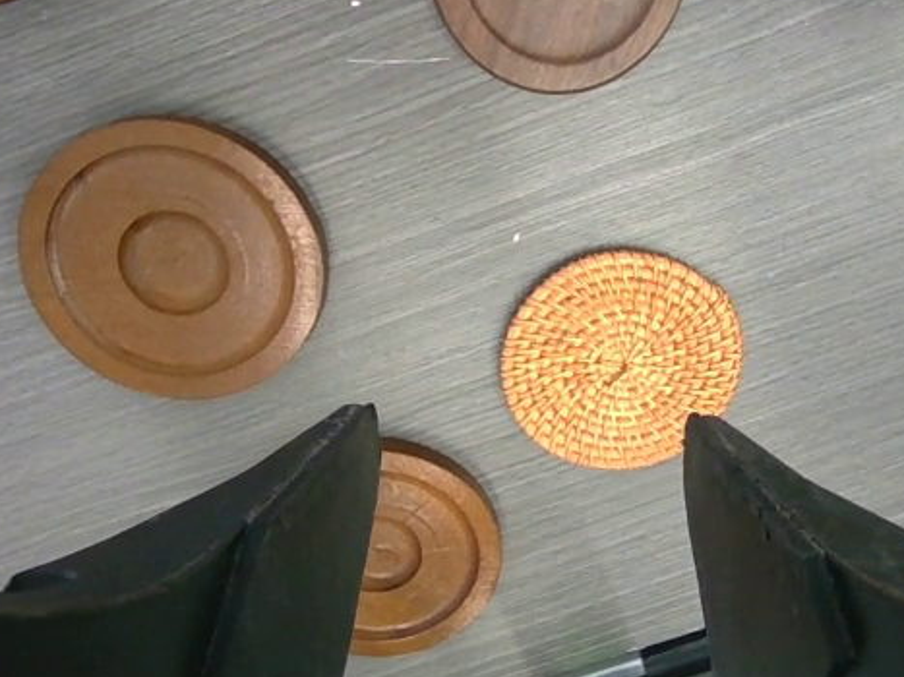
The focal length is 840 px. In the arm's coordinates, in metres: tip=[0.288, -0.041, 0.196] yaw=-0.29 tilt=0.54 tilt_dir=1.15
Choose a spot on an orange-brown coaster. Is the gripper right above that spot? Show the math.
Orange-brown coaster: pixel (169, 229)
Spot straight below the gripper: (497, 210)
Gap right in the image ≈ -0.121 m
Gap up in the image ≈ -0.004 m
Image right, in the arm's axes = (cos(yaw), sin(yaw)) = (cos(-0.29), sin(-0.29)) = (0.958, -0.286)
Image up, in the arm's axes = (-sin(yaw), cos(yaw)) = (0.286, 0.958)
Move = gap right × image right + gap up × image up = -0.121 × (0.958, -0.286) + (-0.004) × (0.286, 0.958) = (-0.117, 0.031) m
New position = tip + move = (0.288, -0.041) + (-0.117, 0.031) = (0.171, -0.010) m
Length of the move = √((-0.117)² + 0.031²) = 0.121 m
Lined up (within 0.02 m)? 0.121 ≥ 0.02, so no
